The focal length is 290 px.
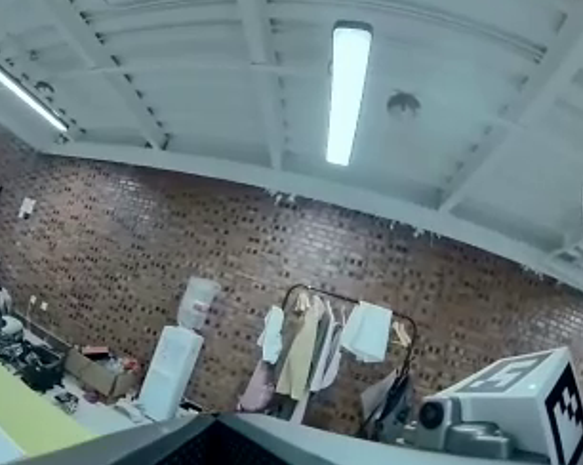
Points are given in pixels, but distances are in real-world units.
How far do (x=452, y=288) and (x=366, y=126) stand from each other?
1.64 m

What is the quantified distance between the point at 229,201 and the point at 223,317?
3.991 ft

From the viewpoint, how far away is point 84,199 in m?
3.08

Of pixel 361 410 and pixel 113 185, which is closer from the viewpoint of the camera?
pixel 361 410

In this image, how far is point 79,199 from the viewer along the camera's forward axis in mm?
3088

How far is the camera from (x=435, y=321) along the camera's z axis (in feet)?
8.41

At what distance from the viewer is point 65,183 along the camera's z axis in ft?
10.45

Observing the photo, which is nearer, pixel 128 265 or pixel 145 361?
pixel 145 361

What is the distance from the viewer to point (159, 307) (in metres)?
2.60

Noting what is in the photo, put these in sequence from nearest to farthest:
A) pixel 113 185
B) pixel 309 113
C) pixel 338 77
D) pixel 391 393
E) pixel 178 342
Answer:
pixel 338 77, pixel 391 393, pixel 178 342, pixel 309 113, pixel 113 185

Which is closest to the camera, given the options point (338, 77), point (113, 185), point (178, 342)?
point (338, 77)

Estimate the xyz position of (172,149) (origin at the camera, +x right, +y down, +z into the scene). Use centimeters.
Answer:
(-139.9, -105.6, 330.3)

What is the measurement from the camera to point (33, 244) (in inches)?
112.17

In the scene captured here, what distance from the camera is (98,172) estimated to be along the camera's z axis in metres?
3.23

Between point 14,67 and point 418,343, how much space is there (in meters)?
5.20

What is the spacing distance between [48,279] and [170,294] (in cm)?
175.2

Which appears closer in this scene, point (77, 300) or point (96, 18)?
point (96, 18)

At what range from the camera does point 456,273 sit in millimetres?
2715

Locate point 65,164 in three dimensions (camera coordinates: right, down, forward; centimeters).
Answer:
(-313.1, -110.6, 331.4)

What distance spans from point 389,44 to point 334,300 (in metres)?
1.81

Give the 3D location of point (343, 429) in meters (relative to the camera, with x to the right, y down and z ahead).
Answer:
(0.543, 1.680, 2.232)

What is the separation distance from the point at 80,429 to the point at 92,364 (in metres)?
1.99

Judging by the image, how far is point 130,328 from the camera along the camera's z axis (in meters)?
2.52
